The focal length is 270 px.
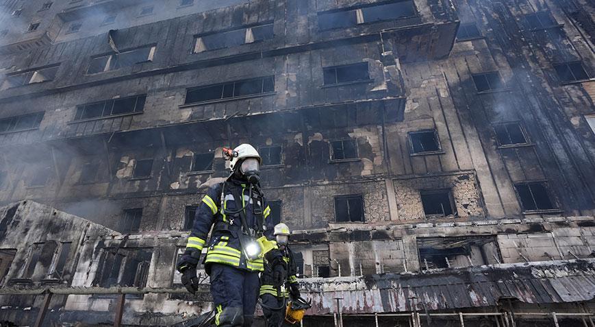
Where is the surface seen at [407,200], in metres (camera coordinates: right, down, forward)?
(4.43, 1.49, 10.90)

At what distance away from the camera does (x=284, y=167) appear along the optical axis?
495 inches

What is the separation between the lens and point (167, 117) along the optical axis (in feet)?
45.8

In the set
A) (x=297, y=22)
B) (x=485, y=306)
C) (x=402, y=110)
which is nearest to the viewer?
(x=485, y=306)

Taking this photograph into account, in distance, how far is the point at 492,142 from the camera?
11594 mm

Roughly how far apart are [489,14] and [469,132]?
811 centimetres

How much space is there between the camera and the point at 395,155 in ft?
39.0

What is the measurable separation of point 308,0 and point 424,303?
50.7 ft

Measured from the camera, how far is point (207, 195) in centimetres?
356

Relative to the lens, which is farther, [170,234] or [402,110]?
[402,110]

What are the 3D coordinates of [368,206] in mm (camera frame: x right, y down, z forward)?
(2890, 1740, 11109)

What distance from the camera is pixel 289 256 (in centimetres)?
464

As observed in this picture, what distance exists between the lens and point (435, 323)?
22.1 ft

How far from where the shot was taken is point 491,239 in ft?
30.2

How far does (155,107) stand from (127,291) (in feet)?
39.5

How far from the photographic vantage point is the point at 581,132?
11.2 metres

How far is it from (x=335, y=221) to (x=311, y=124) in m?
4.73

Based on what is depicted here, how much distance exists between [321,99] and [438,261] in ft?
27.3

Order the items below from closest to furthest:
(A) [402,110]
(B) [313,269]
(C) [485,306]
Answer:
1. (C) [485,306]
2. (B) [313,269]
3. (A) [402,110]

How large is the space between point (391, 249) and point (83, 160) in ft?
54.2

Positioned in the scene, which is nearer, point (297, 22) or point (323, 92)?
point (323, 92)

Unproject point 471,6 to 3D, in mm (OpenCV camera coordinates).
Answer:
(9883, -8910, 15406)

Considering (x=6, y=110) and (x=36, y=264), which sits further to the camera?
(x=6, y=110)
